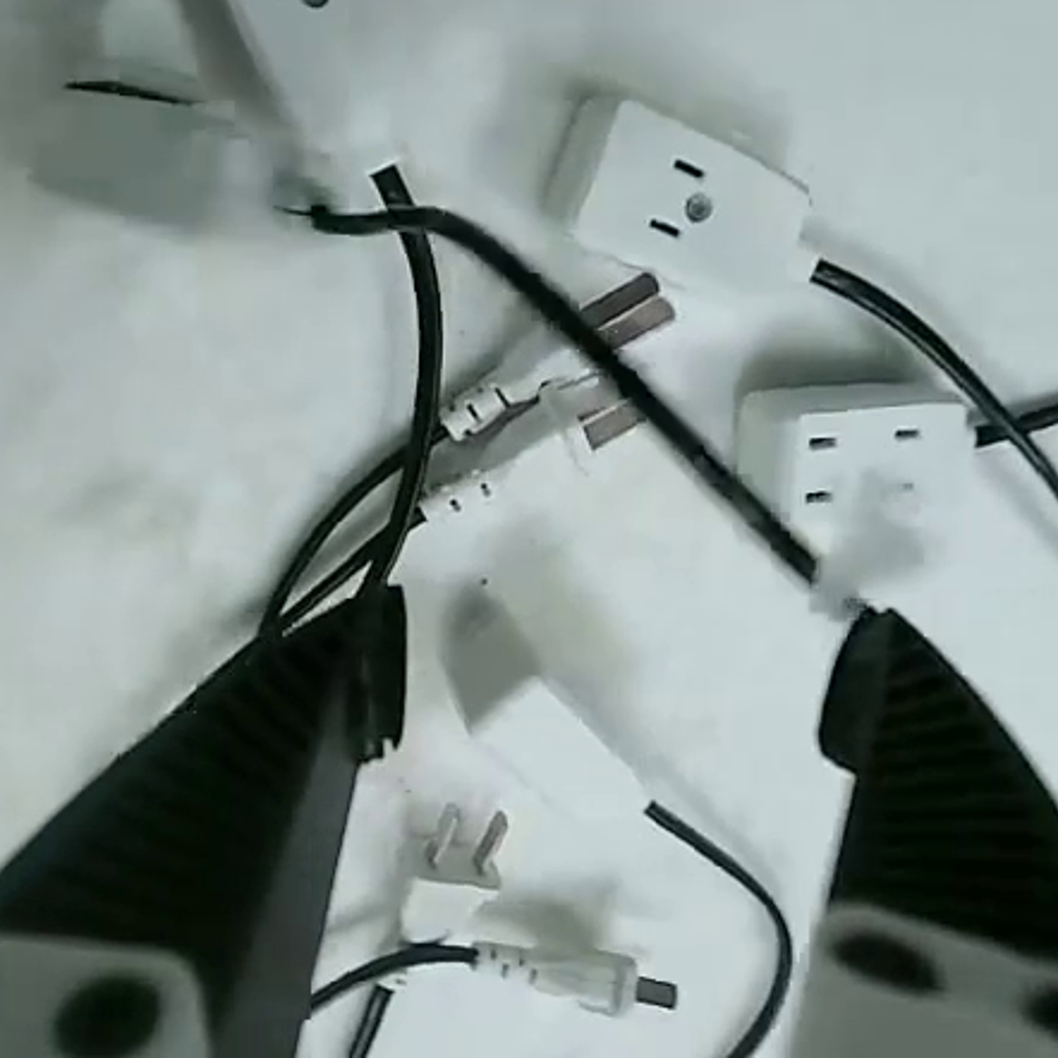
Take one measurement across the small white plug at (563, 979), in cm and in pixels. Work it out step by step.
Physical size ≈ 5.0 cm
Edge pixels: (479, 972), (675, 989)
Apparent size = √((675 − 479)² + (989 − 972)²) = 197 px
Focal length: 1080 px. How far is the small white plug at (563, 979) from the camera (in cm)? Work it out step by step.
Depth = focal length × physical size ÷ apparent size = 1080 × 5.0 ÷ 197 = 27.4 cm
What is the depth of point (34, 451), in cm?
21.4
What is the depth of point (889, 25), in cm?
23.2
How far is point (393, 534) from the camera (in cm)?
22.6
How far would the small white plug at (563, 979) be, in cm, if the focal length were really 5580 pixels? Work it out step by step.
Depth = focal length × physical size ÷ apparent size = 5580 × 5.0 ÷ 197 = 141.6 cm
